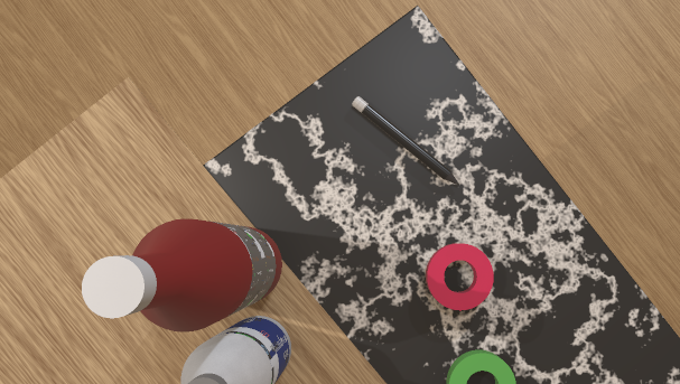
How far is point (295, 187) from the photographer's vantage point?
0.61 metres

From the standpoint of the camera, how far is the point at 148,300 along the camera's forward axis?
315 millimetres

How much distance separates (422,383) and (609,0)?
3.948 ft

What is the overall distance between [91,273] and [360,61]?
0.38 meters

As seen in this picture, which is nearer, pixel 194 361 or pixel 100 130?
pixel 194 361

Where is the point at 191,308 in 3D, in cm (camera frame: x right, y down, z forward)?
(-9.1, 7.2, 38.3)

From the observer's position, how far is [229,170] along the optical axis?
61.5cm

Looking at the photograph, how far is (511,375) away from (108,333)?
0.39 m

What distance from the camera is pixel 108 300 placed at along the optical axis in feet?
1.00

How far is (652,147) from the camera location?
1.39 meters

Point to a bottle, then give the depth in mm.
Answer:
(234,371), 435 mm

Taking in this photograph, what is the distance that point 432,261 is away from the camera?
1.895ft

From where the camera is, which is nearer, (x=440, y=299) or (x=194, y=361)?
(x=194, y=361)

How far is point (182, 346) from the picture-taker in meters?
0.60

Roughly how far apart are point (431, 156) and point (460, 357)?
0.653 feet

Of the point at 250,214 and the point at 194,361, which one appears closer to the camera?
the point at 194,361

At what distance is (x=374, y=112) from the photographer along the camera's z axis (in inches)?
23.66

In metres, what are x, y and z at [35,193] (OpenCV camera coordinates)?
(-0.295, 0.001, 0.620)
